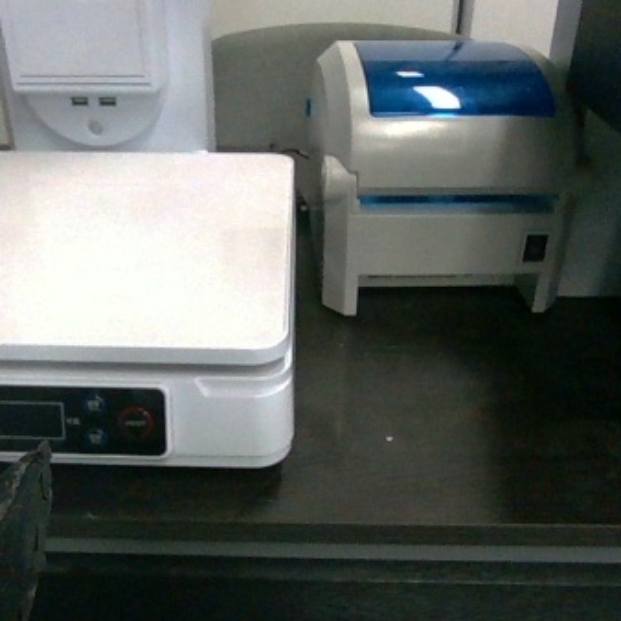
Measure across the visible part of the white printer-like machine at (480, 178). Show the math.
Actual size ≈ 16.9 cm
Endpoints: (318, 178), (570, 178)
Size in pixels = 570 - 318 = 252 px
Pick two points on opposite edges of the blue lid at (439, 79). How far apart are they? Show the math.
Actual size ≈ 12.0 cm
Endpoints: (366, 79), (544, 79)
Size in pixels = 544 - 366 = 178 px
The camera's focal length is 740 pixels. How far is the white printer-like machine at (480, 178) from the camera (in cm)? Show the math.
Distance from the camera = focal length · actual size / size in pixels = 740 · 16.9 / 252 = 49.6 cm
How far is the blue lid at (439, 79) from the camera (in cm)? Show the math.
Distance from the camera = focal length · actual size / size in pixels = 740 · 12.0 / 178 = 49.9 cm
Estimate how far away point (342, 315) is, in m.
0.550
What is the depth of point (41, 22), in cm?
58.2
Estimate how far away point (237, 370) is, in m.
0.364
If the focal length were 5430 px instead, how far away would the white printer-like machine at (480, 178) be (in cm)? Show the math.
Distance from the camera = focal length · actual size / size in pixels = 5430 · 16.9 / 252 = 364.2 cm
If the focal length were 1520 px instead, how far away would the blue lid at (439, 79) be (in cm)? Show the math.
Distance from the camera = focal length · actual size / size in pixels = 1520 · 12.0 / 178 = 102.5 cm
